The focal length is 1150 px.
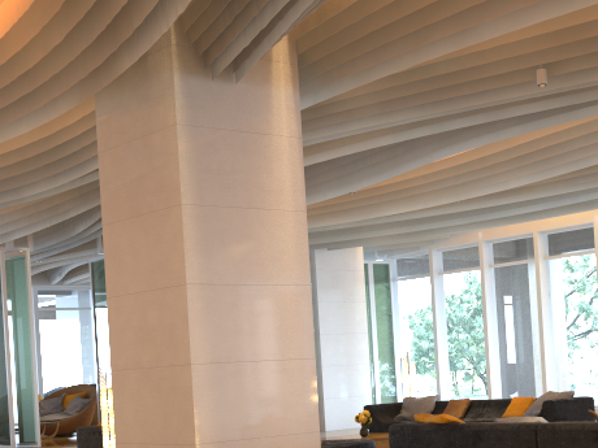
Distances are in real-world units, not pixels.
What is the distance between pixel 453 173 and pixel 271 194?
685 cm

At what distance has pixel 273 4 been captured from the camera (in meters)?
7.88

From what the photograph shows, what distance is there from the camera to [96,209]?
54.5 ft

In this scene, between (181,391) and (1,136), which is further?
(1,136)

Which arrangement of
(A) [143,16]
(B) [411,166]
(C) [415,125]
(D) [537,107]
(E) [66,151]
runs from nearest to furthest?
(A) [143,16]
(D) [537,107]
(C) [415,125]
(E) [66,151]
(B) [411,166]

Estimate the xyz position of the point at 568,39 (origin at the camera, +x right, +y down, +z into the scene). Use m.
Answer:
(2.25, -1.53, 9.74)

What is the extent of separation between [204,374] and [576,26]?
13.8ft

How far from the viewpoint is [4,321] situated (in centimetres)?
1859

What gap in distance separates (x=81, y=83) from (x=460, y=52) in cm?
327

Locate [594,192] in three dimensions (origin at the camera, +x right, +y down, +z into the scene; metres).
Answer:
(4.46, -0.47, 17.32)

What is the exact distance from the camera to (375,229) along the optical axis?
2049cm

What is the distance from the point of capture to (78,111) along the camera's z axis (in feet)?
39.4

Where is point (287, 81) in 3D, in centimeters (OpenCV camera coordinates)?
(-9, -119, 996)

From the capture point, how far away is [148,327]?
9.45 metres

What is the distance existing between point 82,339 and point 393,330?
796cm

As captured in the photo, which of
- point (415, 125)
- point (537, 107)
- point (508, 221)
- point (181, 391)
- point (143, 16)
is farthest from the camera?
point (508, 221)

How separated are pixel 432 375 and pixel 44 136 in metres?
12.7

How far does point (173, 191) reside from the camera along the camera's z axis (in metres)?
9.21

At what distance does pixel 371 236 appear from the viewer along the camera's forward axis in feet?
67.8

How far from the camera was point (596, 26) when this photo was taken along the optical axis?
9580 mm

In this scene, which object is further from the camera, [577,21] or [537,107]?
[537,107]

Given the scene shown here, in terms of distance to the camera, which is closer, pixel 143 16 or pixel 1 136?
pixel 143 16

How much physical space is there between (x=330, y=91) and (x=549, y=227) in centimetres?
1165
